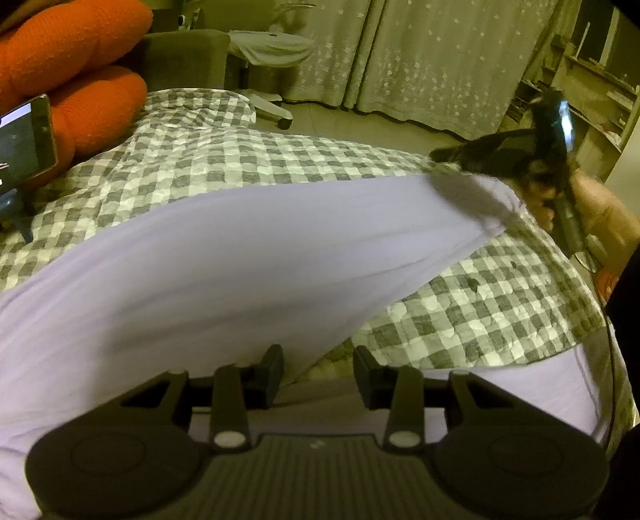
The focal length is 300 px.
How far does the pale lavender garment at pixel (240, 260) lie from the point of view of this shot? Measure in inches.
It's 8.0 inches away.

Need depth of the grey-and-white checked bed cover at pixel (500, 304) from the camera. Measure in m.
The depth is 0.238 metres.

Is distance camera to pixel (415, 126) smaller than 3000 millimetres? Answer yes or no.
Yes.

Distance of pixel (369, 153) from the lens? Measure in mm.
The depth is 384 millimetres.

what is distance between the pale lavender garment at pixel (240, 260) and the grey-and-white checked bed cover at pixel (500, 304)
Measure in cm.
Close to 22.7 centimetres.

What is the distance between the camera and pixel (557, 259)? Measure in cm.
Its depth is about 32.3 centimetres.

